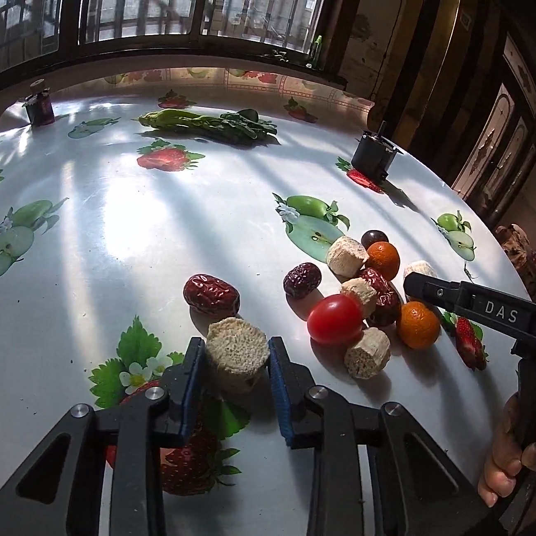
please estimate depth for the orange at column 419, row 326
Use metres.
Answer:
Roughly 0.132 metres.
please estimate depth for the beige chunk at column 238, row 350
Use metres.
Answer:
Roughly 0.110 metres.
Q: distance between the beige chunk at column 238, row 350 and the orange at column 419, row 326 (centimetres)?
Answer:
Somewhere around 12.1 centimetres.
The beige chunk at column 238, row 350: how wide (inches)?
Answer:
Something like 1.1 inches.
